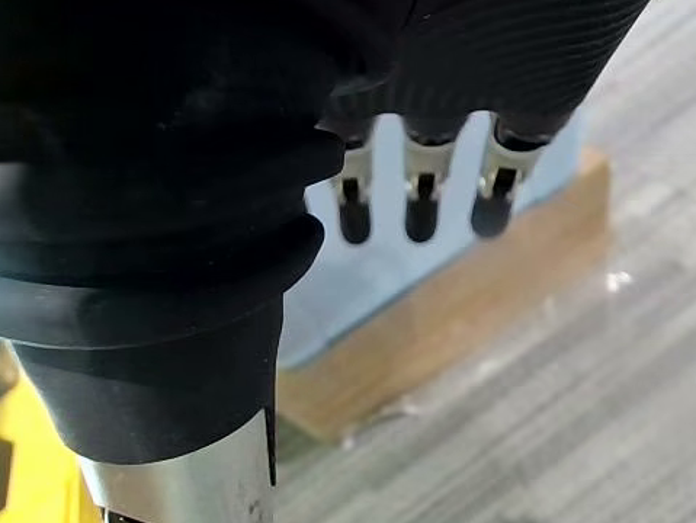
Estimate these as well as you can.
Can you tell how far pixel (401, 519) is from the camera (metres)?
Somewhere near 0.546 m.

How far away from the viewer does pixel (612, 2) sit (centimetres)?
7.2 cm from the camera.

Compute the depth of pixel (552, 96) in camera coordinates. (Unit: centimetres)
Estimated at 9.7 cm.

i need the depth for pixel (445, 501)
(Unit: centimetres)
Pixel (445, 501) sits about 53.9 cm away.

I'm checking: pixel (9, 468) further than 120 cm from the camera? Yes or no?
No

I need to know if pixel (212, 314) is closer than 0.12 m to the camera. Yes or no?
Yes

